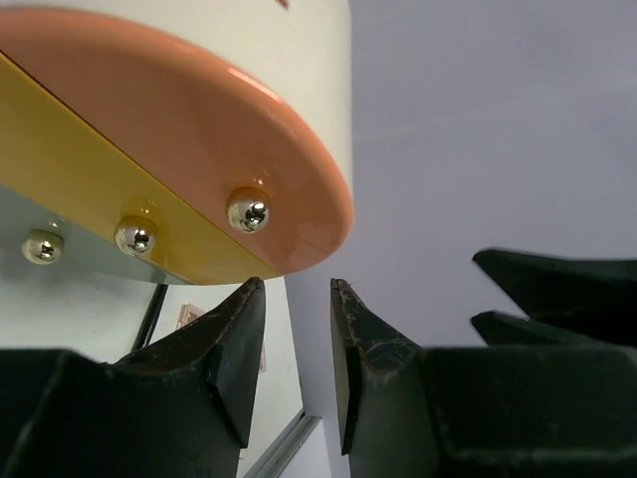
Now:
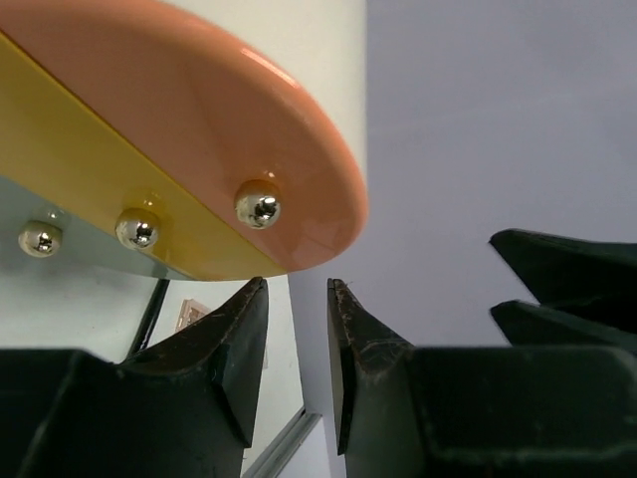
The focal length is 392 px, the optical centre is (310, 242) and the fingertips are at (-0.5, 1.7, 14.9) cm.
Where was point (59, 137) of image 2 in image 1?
[59, 150]
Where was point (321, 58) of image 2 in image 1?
[305, 73]
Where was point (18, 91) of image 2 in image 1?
[21, 108]
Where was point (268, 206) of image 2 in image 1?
[258, 212]
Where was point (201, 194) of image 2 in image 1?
[195, 201]
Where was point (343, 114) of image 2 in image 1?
[327, 124]
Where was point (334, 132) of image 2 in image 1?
[318, 143]
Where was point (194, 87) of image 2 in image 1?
[185, 104]
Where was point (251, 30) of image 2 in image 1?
[235, 51]
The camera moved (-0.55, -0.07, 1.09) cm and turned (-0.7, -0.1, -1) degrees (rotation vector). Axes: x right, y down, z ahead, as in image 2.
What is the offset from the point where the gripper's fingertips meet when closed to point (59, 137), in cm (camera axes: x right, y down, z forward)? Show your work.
Same point in image 1: (59, 150)
Lens distortion: small
Without the rotation = (59, 150) rotated by (0.7, 0.1, 1) degrees = (61, 141)
Disparity in y = 141 − 137 = 4 px, too small to triangulate
Estimated depth ≈ 15.6 cm
Right of the camera ≈ -10.2 cm
Down from the camera ≈ -4.2 cm
Offset = (right, down, depth) − fingertips = (-10.2, -4.2, 15.6) − (-0.5, 1.7, 14.9) = (-9.7, -5.9, 0.7) cm
Is that point where the fingertips would close? no
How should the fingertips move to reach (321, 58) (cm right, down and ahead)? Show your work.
Same point in image 1: (305, 73)
Lens distortion: small, but the parallax is too slight for a reliable depth
Estimated depth ≈ 16.2 cm
Right of the camera = (x − centre x) × depth ÷ focal length = (321 − 310) × 16.2 ÷ 392 = 0.5 cm
Down from the camera = (y − centre y) × depth ÷ focal length = (58 − 242) × 16.2 ÷ 392 = -7.6 cm
Offset = (right, down, depth) − fingertips = (0.5, -7.6, 16.2) − (-0.5, 1.7, 14.9) = (1.0, -9.3, 1.3) cm
Is that point where the fingertips would close? no
